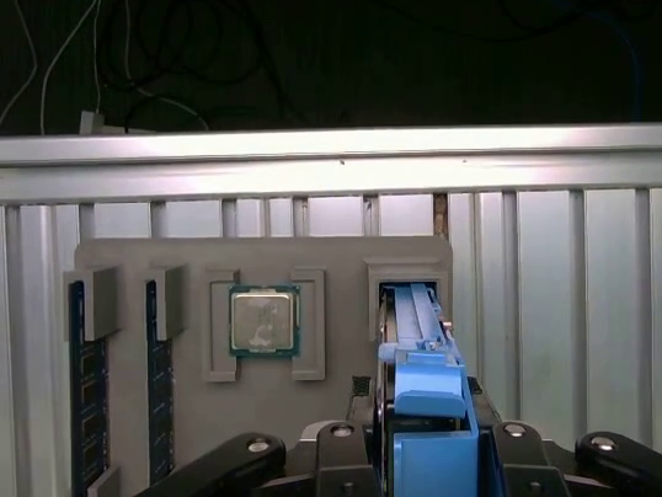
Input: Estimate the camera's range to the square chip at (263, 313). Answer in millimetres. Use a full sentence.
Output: The square chip at (263, 313) appears at a camera distance of 255 mm.
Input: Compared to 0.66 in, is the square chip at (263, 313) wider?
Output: yes
